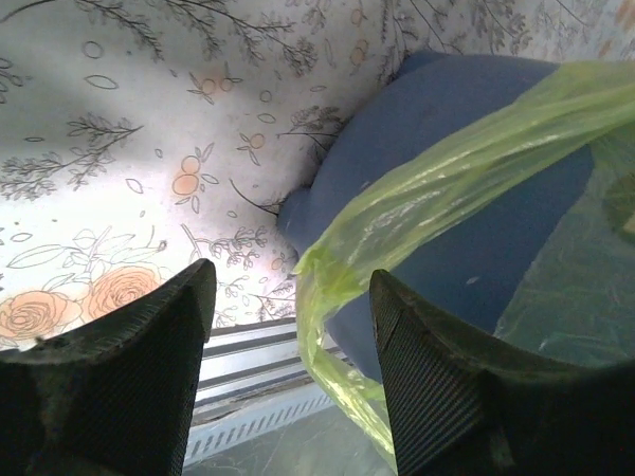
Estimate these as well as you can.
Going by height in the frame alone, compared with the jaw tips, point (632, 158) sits higher.
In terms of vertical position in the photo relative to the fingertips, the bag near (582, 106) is further up.
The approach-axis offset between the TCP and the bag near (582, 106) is 4.6 centimetres.
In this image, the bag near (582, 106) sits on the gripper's right.
